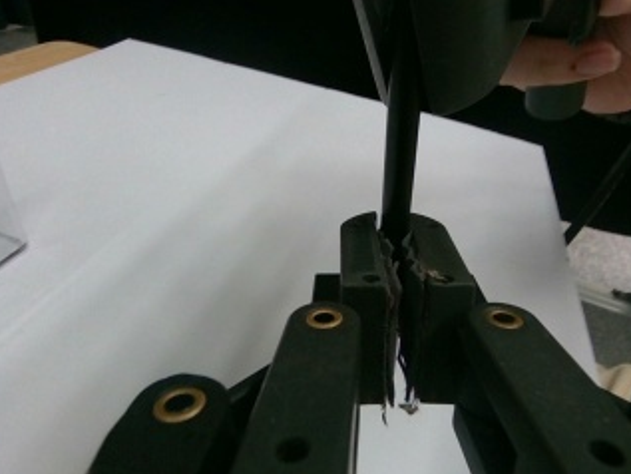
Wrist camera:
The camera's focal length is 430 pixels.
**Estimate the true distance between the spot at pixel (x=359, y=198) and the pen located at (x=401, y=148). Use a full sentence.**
The pen located at (x=401, y=148) lies at a distance from the spot at pixel (x=359, y=198) of about 24.9 cm.

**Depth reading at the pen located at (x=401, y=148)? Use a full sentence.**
From where the picture was taken, the pen located at (x=401, y=148) is about 9.0 cm away.

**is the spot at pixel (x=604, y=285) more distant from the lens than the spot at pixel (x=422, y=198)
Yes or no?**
yes

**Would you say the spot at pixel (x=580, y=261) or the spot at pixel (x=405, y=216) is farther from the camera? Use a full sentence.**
Measured from the camera, the farther of the spot at pixel (x=580, y=261) and the spot at pixel (x=405, y=216) is the spot at pixel (x=580, y=261).

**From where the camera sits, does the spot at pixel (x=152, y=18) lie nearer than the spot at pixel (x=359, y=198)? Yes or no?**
no

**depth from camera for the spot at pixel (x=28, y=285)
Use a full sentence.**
Looking through the camera, the spot at pixel (x=28, y=285) is about 23.4 cm away.

